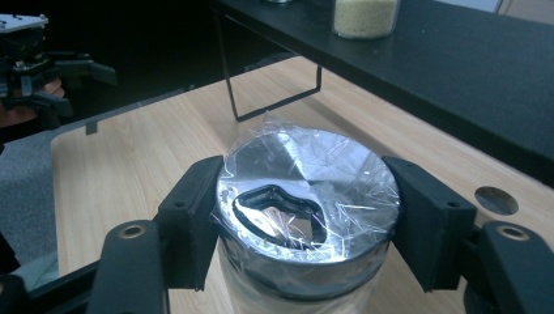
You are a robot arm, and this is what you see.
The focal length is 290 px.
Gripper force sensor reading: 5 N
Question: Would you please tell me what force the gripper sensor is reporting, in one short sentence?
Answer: The gripper force sensor is reporting 5 N.

Question: Depth comparison between the surface at (413, 131) and the surface at (173, 283): which is farther?
Answer: The surface at (413, 131).

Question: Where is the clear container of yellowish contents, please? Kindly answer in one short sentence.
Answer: It is on the black shelf.

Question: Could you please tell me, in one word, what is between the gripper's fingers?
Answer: Canister

Question: Can you measure the surface at (32, 157) to the surface at (173, 283) in m? No need to be exact.
Answer: Approximately 1.97 meters.

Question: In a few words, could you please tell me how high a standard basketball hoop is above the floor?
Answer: About 3.05 metres (10 feet)

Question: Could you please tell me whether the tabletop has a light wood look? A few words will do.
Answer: Yes, it does.

